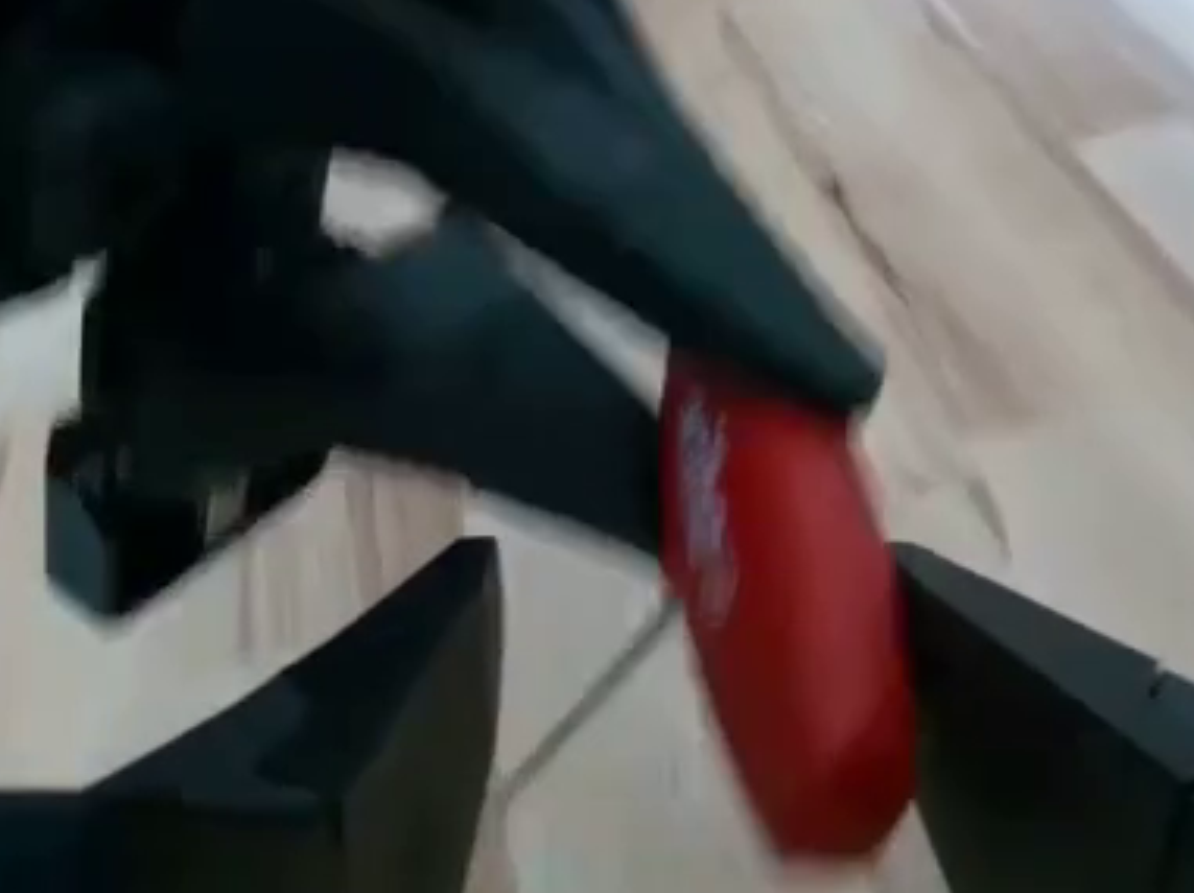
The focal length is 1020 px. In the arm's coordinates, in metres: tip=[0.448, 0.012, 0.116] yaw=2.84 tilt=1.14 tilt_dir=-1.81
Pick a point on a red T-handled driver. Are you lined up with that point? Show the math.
Red T-handled driver: pixel (781, 568)
Where the gripper would land, going straight down: (695, 588)
Error right in the image ≈ 0.008 m
Error up in the image ≈ -0.010 m
Image right, in the arm's axes = (cos(yaw), sin(yaw)) = (cos(2.84), sin(2.84)) = (-0.955, 0.297)
Image up, in the arm's axes = (-sin(yaw), cos(yaw)) = (-0.297, -0.955)
Move = error right · image right + error up · image up = 0.008 · (-0.955, 0.297) + (-0.010) · (-0.297, -0.955) = (-0.005, 0.012) m
Target = tip + move = (0.448, 0.012) + (-0.005, 0.012) = (0.443, 0.024) m
Length of the move = √((-0.005)² + 0.012²) = 0.013 m
Lined up (within 0.02 m)? 0.013 < 0.02, so yes
